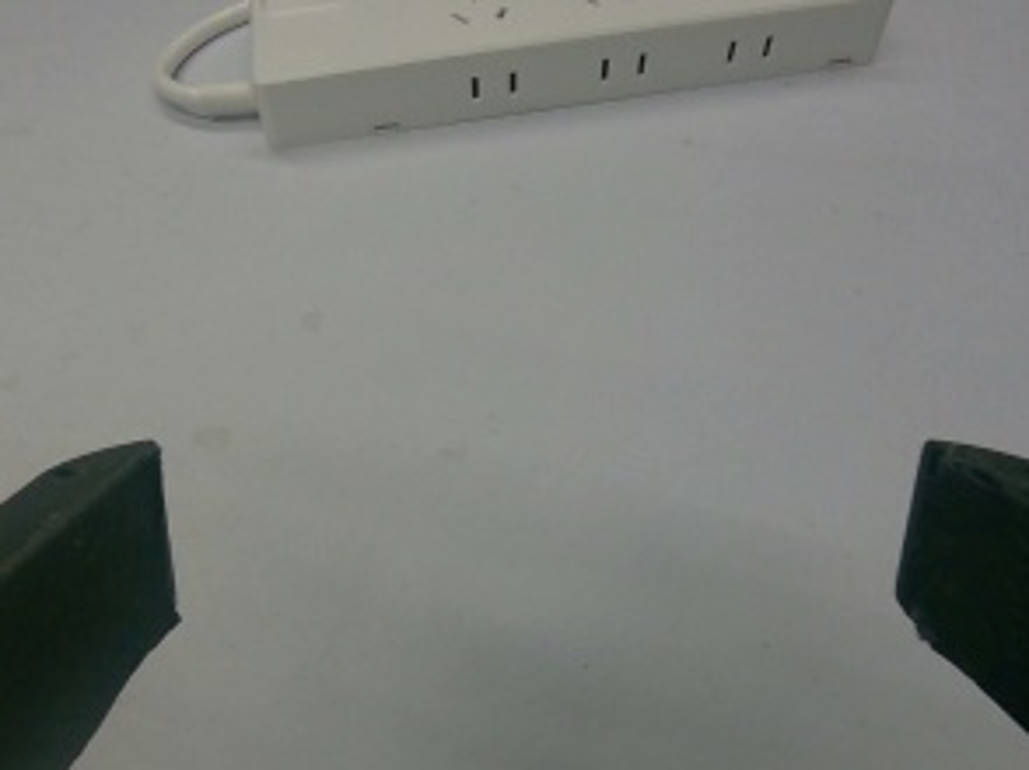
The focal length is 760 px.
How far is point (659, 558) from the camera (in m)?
0.16
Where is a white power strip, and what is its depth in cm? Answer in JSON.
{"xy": [372, 64], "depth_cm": 24.0}
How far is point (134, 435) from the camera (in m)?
0.19
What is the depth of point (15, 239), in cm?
23.5
